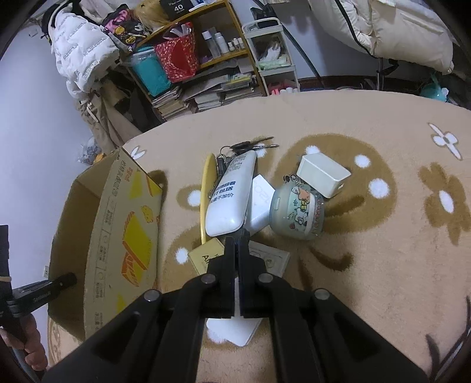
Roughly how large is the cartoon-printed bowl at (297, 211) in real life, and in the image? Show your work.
Physical span: about 5.6 cm
Edges: (292, 238), (303, 181)
Apparent span = sqrt((303 - 292)^2 + (238 - 181)^2) = 58 px
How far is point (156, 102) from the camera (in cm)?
94.6
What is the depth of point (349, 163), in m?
0.20
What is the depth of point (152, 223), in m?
0.24
